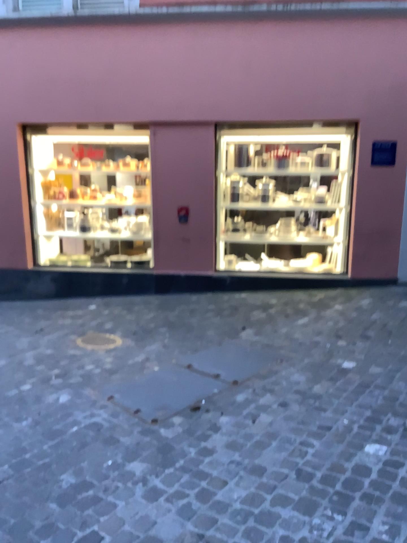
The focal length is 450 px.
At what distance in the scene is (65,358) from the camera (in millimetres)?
3863

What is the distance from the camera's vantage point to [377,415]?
255 centimetres

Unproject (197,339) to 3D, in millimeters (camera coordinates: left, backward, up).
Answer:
(51, -4219, -685)

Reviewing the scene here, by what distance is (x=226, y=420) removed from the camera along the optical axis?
263cm

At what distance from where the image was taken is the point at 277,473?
6.82ft

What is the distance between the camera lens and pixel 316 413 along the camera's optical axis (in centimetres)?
263

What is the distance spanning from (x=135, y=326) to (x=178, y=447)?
249 cm

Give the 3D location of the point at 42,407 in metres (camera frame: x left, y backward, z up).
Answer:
(1.03, -2.93, -0.91)

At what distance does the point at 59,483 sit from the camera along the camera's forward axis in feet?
6.91

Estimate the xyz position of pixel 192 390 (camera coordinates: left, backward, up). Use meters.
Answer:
(0.07, -3.09, -0.85)

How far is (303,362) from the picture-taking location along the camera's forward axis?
345cm

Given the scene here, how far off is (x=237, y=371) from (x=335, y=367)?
2.34 ft

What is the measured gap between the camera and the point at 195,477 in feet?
6.87

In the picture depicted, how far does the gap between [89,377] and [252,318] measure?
1980 millimetres

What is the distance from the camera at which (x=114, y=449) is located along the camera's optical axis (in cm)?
237

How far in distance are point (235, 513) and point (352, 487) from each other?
0.51m
